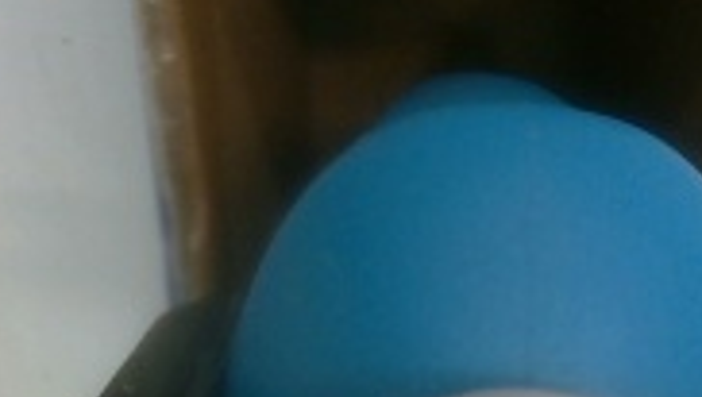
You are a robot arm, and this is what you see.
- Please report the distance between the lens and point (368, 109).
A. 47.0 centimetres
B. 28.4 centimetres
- B
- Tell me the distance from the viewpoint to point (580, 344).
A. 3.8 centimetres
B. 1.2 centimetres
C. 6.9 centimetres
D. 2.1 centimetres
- C
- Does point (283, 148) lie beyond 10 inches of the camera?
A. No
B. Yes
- A
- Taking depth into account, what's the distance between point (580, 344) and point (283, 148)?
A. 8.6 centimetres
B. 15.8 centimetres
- B
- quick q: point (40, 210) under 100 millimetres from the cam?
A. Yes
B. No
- B
